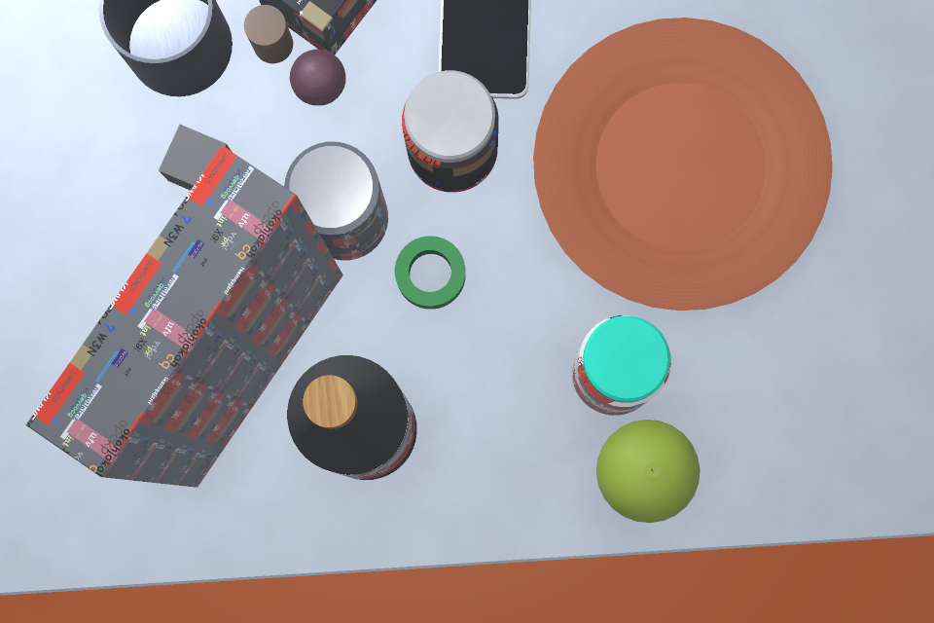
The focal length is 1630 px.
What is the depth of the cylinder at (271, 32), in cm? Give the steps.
Physical span ≈ 3.0 cm
Edges: (250, 43), (286, 25)
Span in pixels = √((286 − 250)² + (43 − 25)²) = 40 px
Depth = focal length × physical span / span in pixels = 1630 × 3.0 / 40 = 122.2 cm
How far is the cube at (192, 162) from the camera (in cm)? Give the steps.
Physical span ≈ 4.2 cm
Edges: (182, 186), (205, 136)
Span in pixels = √((205 − 182)² + (186 − 136)²) = 55 px
Depth = focal length × physical span / span in pixels = 1630 × 4.2 / 55 = 124.5 cm
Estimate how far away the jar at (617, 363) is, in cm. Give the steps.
Physical span ≈ 6.2 cm
Edges: (581, 345), (663, 386)
Span in pixels = √((663 − 581)² + (386 − 345)²) = 92 px
Depth = focal length × physical span / span in pixels = 1630 × 6.2 / 92 = 109.8 cm
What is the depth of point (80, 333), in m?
1.244
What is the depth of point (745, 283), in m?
1.229
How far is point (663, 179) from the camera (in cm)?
125.0
